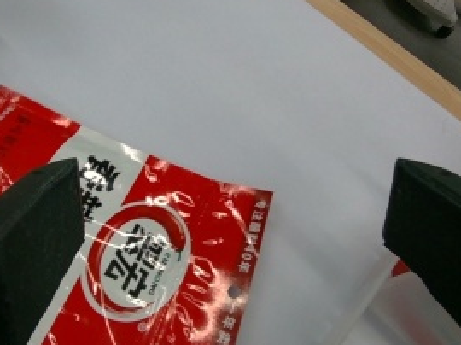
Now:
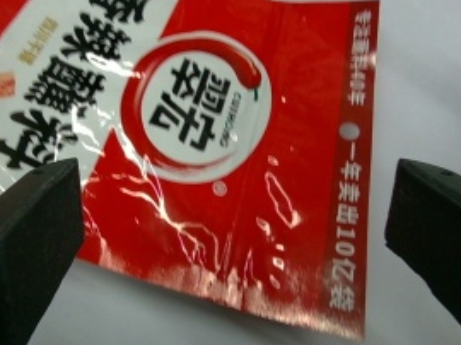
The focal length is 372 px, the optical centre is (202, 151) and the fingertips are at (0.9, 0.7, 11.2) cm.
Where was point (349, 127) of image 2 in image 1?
[234, 288]
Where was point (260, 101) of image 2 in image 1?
[181, 261]
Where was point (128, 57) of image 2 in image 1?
[98, 219]
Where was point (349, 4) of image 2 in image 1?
[254, 191]
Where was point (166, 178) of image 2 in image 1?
[108, 317]
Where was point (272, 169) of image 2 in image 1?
[178, 315]
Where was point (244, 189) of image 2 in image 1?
[158, 328]
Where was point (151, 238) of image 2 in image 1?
out of view
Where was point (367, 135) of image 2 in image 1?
[245, 296]
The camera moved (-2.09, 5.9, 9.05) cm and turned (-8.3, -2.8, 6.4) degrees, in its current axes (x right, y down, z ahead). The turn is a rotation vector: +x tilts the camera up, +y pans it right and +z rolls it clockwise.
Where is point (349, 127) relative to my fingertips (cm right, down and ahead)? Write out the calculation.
Match in image 1: (234, 288)
Lens distortion: small
Corrected for the turn = (234, 288) rotated by (8.3, 2.8, -6.4) degrees = (262, 225)
Shift in y = 225 - 127 = 98 px
Pixels from centre = 225 - 151 = 74 px
Depth = (focal length * move down - pixels from centre * move ahead) / shift = (372 * 5.9 - 74 * 9.05) / 98 = (2194.8 - 669.7) / 98 = 1525.1 / 98 = 15.6 cm
Right of the camera = (x - centre x) * depth / focal length = (349 - 202) * 15.6 / 372 = 6.2 cm
Down from the camera = (y - centre y) * depth / focal length = (127 - 151) * 15.6 / 372 = -1.0 cm
Offset = (right, down, depth) - fingertips = (6.2, -1.0, 15.6) - (0.9, 0.7, 11.2) = (5.3, -1.7, 4.4) cm
If I closed now, would that point be between the fingertips? no
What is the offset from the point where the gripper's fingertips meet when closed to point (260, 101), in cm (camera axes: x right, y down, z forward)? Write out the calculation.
Match in image 1: (181, 261)
Lens distortion: small
Corrected for the turn = (181, 261) rotated by (8.3, 2.8, -6.4) degrees = (209, 205)
Shift in y = 205 - 101 = 104 px
Pixels from centre = 205 - 151 = 54 px
Depth = (focal length * move down - pixels from centre * move ahead) / shift = (372 * 5.9 - 54 * 9.05) / 104 = (2194.8 - 488.7) / 104 = 1706.1 / 104 = 16.4 cm
Right of the camera = (x - centre x) * depth / focal length = (260 - 202) * 16.4 / 372 = 2.6 cm
Down from the camera = (y - centre y) * depth / focal length = (101 - 151) * 16.4 / 372 = -2.2 cm
Offset = (right, down, depth) - fingertips = (2.6, -2.2, 16.4) - (0.9, 0.7, 11.2) = (1.7, -2.9, 5.2) cm
If I closed now, would that point be between the fingertips? no
